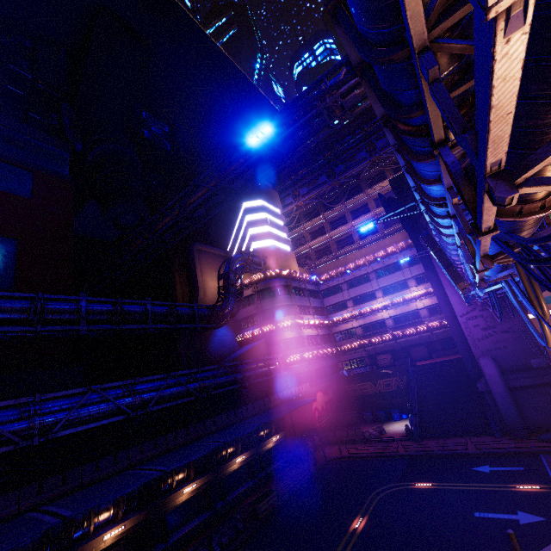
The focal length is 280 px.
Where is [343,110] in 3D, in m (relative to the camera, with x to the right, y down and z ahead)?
(4.52, -11.03, 18.44)

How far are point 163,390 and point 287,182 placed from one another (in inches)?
1933

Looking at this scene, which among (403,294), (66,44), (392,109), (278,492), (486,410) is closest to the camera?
(392,109)

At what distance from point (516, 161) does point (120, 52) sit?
6690 cm

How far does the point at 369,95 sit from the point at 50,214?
1380 inches

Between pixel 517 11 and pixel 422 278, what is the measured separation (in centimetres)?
4410

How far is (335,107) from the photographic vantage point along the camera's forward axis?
1809 cm

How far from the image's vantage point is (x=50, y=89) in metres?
45.4

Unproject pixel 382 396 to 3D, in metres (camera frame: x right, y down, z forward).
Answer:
(14.37, 16.22, 36.94)

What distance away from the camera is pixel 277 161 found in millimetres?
20984

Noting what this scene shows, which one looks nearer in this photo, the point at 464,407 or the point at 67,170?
the point at 464,407

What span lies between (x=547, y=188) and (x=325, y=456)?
3011cm

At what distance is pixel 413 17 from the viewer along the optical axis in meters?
3.49

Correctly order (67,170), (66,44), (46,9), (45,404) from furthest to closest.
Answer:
(66,44) > (46,9) > (67,170) > (45,404)

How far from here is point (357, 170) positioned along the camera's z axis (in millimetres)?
50781

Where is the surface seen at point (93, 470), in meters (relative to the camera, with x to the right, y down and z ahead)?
(-10.23, 10.95, 15.48)

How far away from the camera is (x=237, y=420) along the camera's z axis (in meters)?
24.5

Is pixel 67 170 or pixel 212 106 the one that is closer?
pixel 67 170

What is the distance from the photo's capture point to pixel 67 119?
35.9 meters

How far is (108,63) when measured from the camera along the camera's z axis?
4828cm

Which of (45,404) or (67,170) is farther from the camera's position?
(67,170)

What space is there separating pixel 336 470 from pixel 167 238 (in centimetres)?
2662

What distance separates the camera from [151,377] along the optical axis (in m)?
18.6
